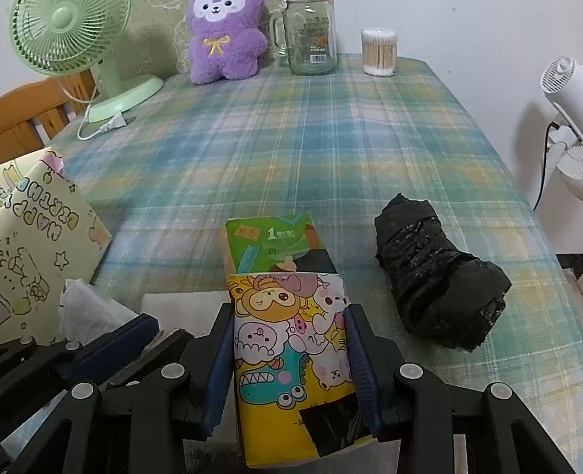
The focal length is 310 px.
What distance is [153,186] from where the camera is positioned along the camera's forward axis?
10.99 inches

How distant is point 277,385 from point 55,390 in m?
0.098

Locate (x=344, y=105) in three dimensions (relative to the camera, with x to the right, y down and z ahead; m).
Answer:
(0.065, -0.159, 0.349)

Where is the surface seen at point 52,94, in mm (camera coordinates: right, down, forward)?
(-613, -362, 548)

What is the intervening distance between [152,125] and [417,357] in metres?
0.419

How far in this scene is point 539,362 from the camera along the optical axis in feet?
0.416

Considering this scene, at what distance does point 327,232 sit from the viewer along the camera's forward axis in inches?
8.41

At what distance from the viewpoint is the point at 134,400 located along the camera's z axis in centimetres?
6.8

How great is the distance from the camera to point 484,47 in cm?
43.9

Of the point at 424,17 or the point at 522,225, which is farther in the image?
the point at 424,17

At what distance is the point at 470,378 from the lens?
5.23 inches

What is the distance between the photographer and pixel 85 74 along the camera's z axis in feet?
1.740

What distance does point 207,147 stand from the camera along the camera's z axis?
315 mm

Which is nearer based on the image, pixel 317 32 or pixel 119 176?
pixel 119 176

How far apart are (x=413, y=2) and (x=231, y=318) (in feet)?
1.960

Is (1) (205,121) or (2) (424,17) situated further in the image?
(2) (424,17)

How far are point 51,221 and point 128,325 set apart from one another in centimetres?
10.5

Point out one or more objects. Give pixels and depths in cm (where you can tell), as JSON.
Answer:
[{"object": "glass jar", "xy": [311, 33]}, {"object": "yellow cartoon tissue pack", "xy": [288, 356], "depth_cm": 10.1}, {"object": "cotton swab tub", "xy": [378, 51], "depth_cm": 39.5}, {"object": "green fan", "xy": [69, 20], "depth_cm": 28.0}, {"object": "black bag roll", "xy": [439, 280], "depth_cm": 14.0}, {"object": "wooden chair", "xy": [13, 126]}]
